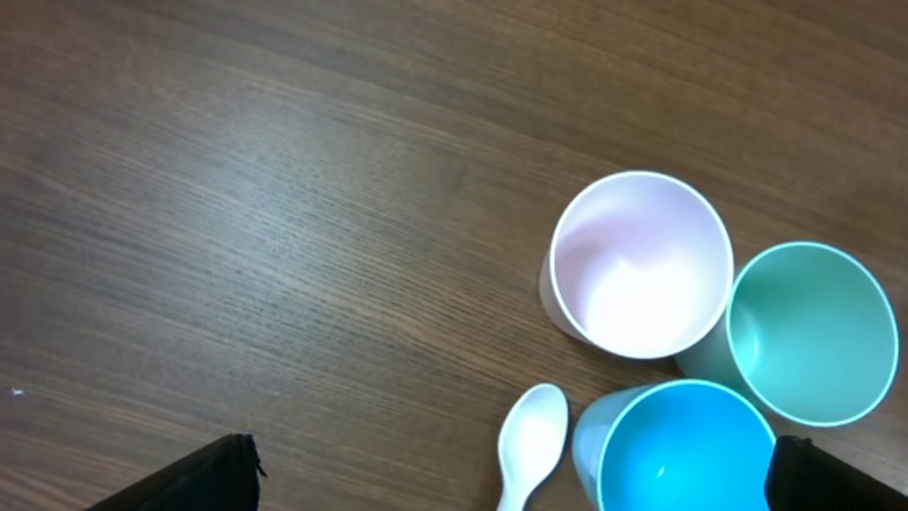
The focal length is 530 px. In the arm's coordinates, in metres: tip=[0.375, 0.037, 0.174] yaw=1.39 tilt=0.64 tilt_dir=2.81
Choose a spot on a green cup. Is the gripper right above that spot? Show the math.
Green cup: pixel (800, 348)
Spot straight below the gripper: (472, 401)
Offset right in the image ~ 0.162 m
Offset up in the image ~ 0.029 m
Image right, in the arm's axes = (cos(yaw), sin(yaw)) = (cos(1.39), sin(1.39)) = (0.180, 0.984)
Image up, in the arm's axes = (-sin(yaw), cos(yaw)) = (-0.984, 0.180)
Move = offset right * image right + offset up * image up = 0.162 * (0.180, 0.984) + 0.029 * (-0.984, 0.180) = (0.001, 0.165) m
Goal = tip + move = (0.375, 0.037) + (0.001, 0.165) = (0.376, 0.202) m
Length of the move = sqrt(0.001**2 + 0.165**2) = 0.165 m
Lined up (within 0.02 m)? 0.165 >= 0.02, so no
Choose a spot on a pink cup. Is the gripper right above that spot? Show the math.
Pink cup: pixel (637, 271)
Spot straight below the gripper: (472, 401)
Offset right in the image ~ 0.087 m
Offset up in the image ~ 0.070 m
Image right, in the arm's axes = (cos(yaw), sin(yaw)) = (cos(1.39), sin(1.39)) = (0.180, 0.984)
Image up, in the arm's axes = (-sin(yaw), cos(yaw)) = (-0.984, 0.180)
Move = offset right * image right + offset up * image up = 0.087 * (0.180, 0.984) + 0.070 * (-0.984, 0.180) = (-0.053, 0.098) m
Goal = tip + move = (0.375, 0.037) + (-0.053, 0.098) = (0.322, 0.135) m
Length of the move = sqrt((-0.053)**2 + 0.098**2) = 0.111 m
Lined up (within 0.02 m)? 0.111 >= 0.02, so no
